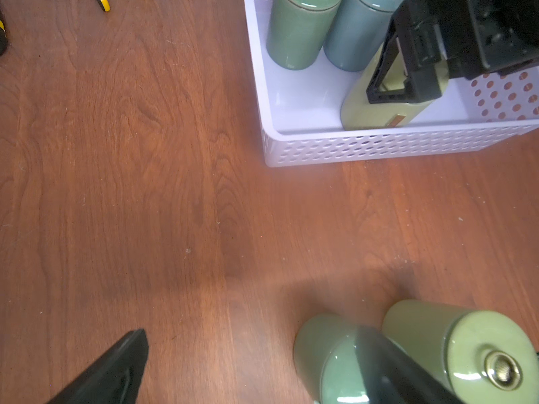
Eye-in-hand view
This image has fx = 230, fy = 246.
> Relative to my fingertips, how far to the side is the canister @ [299, 19]? I need it in centimetres. Answer in a sentence.
To be in line with the canister @ [299, 19], the fingertips should slide 5.2 cm to the right.
> how far ahead of the gripper tips is the canister @ [299, 19] along its axis
I need it in centimetres. Answer in a sentence.
The remaining forward travel before the fingers are even with the canister @ [299, 19] is 25.7 cm.
